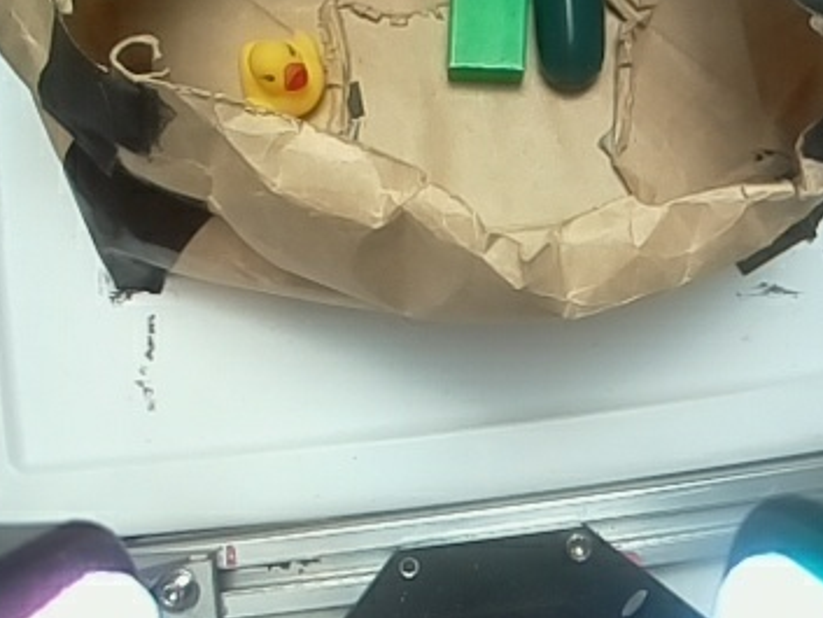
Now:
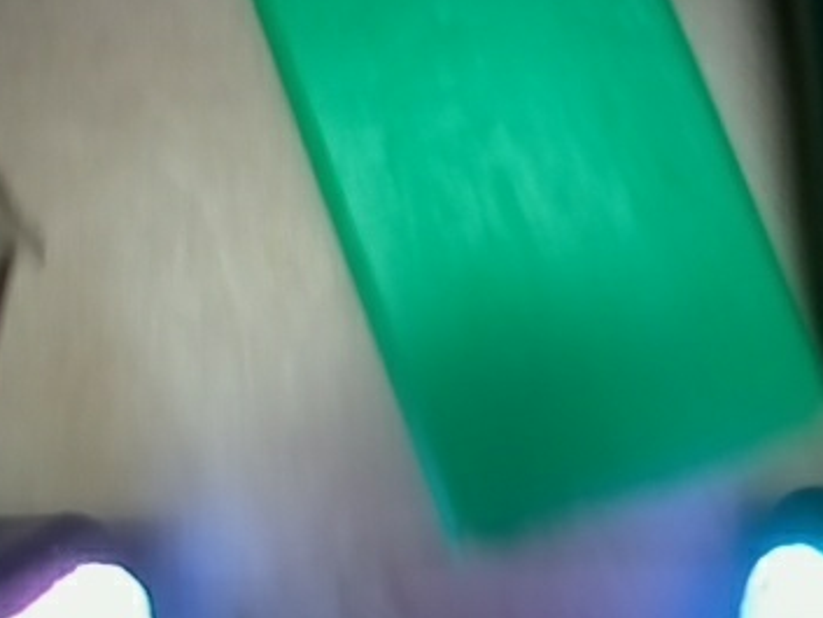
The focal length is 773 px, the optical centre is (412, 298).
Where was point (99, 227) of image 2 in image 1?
out of view
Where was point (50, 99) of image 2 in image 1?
out of view
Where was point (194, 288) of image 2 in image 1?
out of view
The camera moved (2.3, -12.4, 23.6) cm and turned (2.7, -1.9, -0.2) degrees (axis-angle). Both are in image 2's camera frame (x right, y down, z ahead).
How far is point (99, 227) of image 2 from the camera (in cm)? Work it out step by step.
Same point in image 1: out of view, so can't triangulate
Depth by eye ≈ 7.1 cm
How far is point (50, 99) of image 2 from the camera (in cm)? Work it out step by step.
Same point in image 1: out of view, so can't triangulate
Depth by eye ≈ 7.3 cm
